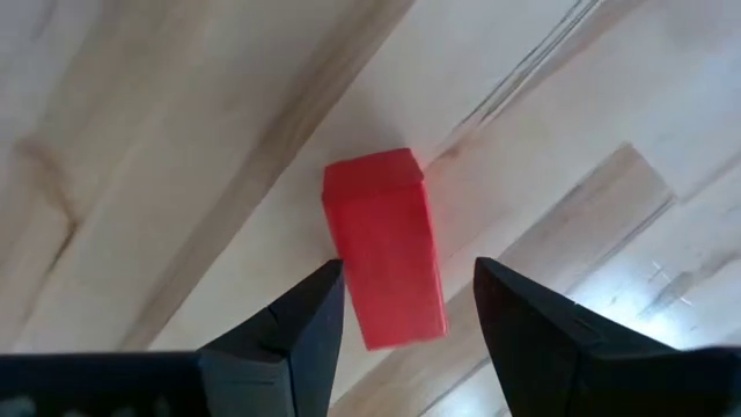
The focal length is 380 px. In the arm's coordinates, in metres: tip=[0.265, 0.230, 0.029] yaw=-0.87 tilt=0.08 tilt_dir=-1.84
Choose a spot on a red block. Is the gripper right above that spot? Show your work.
Red block: at (374, 197)
Where the gripper would land: (409, 264)
Gap right in the picture ≈ -0.011 m
Gap up in the picture ≈ 0.022 m
Picture right, in the arm's axes = (cos(yaw), sin(yaw)) = (cos(-0.87), sin(-0.87)) = (0.645, -0.764)
Picture up, in the arm's axes = (-sin(yaw), cos(yaw)) = (0.764, 0.645)
Move = gap right · picture right + gap up · picture up = -0.011 · (0.645, -0.764) + 0.022 · (0.764, 0.645) = (0.010, 0.023) m
New position = tip + move = (0.265, 0.230) + (0.010, 0.023) = (0.275, 0.253) m
Distance to move = √(0.010² + 0.023²) = 0.025 m
Lined up (within 0.02 m)? 0.025 ≥ 0.02, so no
